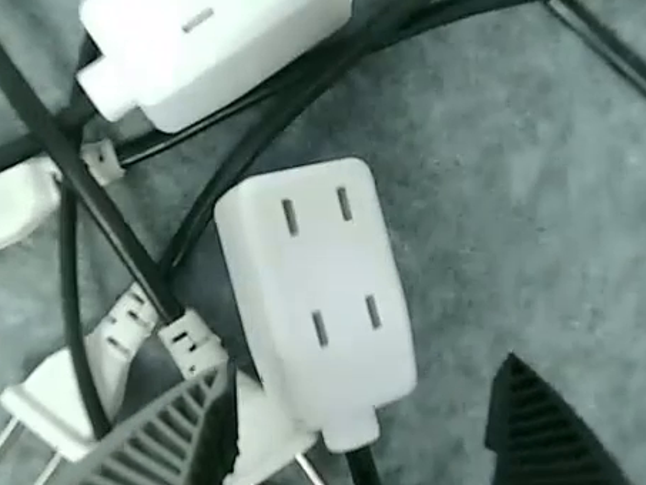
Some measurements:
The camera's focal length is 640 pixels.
Q: What's the range from the camera to point (448,404)?
A: ~146 millimetres
Q: What's the range from the camera to point (418,405)?
A: ~146 millimetres
Q: What's the range from the camera to point (216,271)?
A: ~145 millimetres
Q: What's the range from the camera to point (91,383)?
A: ~133 millimetres
Q: What's the range from the camera to point (516,169)?
A: ~147 millimetres
